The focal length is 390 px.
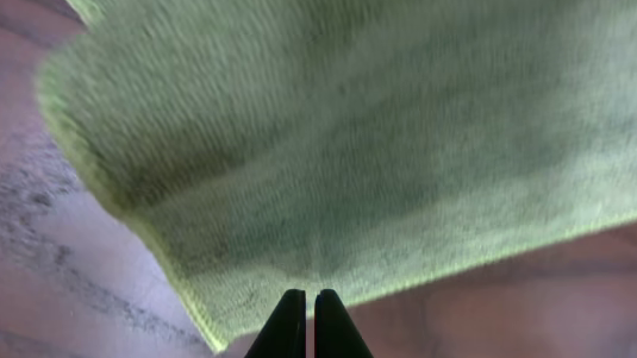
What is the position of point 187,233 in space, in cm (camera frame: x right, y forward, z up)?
(-3.3, 9.7, -1.4)

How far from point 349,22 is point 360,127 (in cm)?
2.5

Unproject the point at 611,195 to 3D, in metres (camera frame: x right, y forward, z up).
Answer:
(0.092, 0.123, -0.005)

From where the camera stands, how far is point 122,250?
0.100m

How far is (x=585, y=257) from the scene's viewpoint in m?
0.133

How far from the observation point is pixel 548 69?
0.101m

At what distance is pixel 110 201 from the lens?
0.093 m

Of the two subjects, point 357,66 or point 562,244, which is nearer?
point 357,66

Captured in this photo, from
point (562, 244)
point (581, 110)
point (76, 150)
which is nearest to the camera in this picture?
point (76, 150)

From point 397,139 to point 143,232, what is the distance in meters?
0.069

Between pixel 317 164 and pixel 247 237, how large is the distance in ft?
0.087

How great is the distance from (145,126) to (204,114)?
1.3 cm

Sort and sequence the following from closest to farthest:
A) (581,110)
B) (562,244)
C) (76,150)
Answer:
(76,150) < (581,110) < (562,244)

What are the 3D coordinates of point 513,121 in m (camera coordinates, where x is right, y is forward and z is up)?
(0.052, 0.104, 0.015)

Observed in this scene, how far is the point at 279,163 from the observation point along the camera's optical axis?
0.095 metres

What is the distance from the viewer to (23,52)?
0.260 ft

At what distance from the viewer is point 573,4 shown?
96mm

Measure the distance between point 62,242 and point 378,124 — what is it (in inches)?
3.35

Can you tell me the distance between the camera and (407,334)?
130mm

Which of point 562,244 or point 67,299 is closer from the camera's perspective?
point 67,299

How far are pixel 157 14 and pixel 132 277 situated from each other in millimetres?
68

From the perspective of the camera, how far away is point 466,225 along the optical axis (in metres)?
0.115
